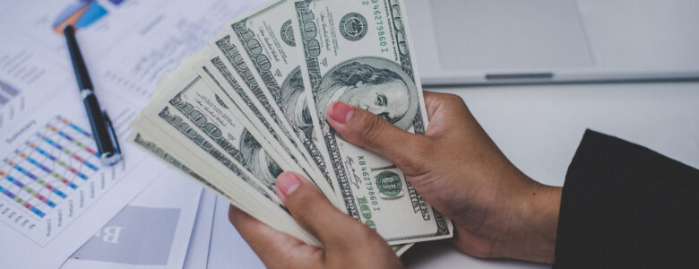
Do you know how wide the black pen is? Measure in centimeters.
1.0 cm
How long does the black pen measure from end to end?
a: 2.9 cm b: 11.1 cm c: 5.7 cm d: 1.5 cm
b
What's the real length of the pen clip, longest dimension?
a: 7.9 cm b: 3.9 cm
b
